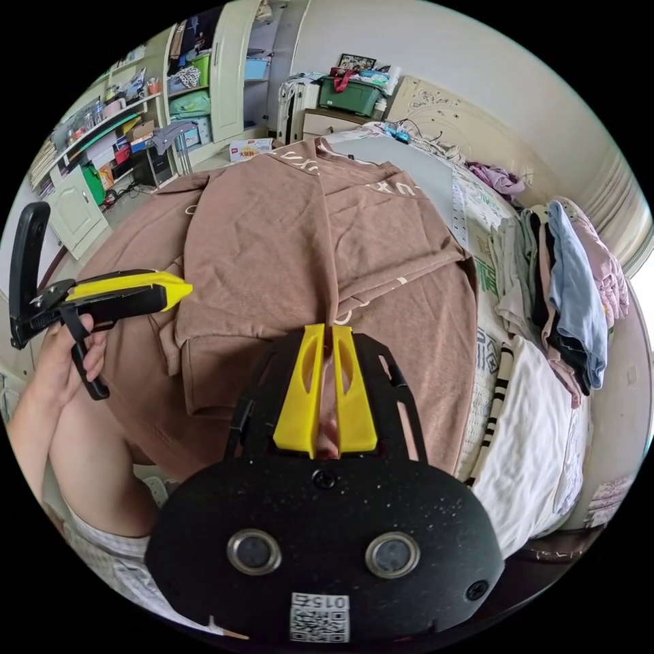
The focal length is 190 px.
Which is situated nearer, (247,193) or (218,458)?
(218,458)

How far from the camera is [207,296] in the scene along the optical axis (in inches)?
6.54

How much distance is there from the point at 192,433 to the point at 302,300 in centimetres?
17.0

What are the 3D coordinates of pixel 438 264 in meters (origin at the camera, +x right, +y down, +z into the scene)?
(0.185, -0.109, 0.275)

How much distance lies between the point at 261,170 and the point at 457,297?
476 mm

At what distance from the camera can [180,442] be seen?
125mm

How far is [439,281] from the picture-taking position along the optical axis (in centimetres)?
27.5

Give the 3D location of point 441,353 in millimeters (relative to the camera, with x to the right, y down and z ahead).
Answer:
(154, 30, 228)

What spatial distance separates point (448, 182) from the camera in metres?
0.601

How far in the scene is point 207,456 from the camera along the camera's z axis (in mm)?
126

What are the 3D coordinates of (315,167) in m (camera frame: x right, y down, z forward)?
(-0.027, -0.390, 0.359)

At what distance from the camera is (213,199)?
0.785 ft

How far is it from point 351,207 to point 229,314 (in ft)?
0.948

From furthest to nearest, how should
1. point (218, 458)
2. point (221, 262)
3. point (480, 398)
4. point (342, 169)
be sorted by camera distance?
point (342, 169)
point (480, 398)
point (221, 262)
point (218, 458)

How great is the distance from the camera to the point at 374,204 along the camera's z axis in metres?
0.327

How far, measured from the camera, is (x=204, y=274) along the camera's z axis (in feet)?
0.582

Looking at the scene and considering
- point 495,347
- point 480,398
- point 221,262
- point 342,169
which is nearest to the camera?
point 221,262

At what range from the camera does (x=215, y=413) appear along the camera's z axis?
0.453 ft

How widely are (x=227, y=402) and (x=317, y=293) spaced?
14.2cm

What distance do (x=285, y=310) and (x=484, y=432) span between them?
1.072 feet

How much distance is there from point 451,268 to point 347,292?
0.774 feet

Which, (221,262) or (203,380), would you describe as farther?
(221,262)

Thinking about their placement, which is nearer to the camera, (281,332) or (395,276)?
(281,332)
